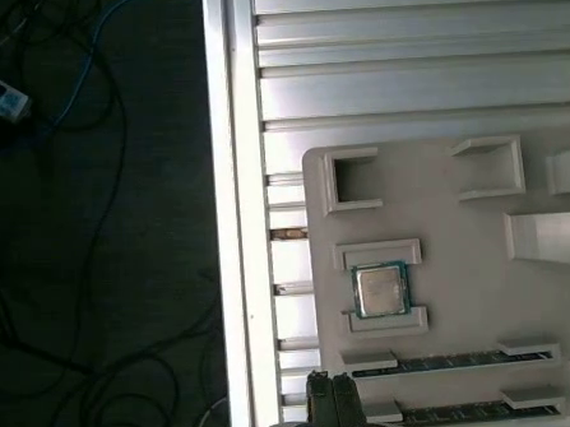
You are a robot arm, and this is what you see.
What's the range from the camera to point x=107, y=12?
48.3 in

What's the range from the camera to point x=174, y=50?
48.2 in

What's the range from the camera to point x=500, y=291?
14.1 in

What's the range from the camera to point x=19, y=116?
47.7 in

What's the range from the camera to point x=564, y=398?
13.2 in

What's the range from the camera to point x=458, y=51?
14.6 in

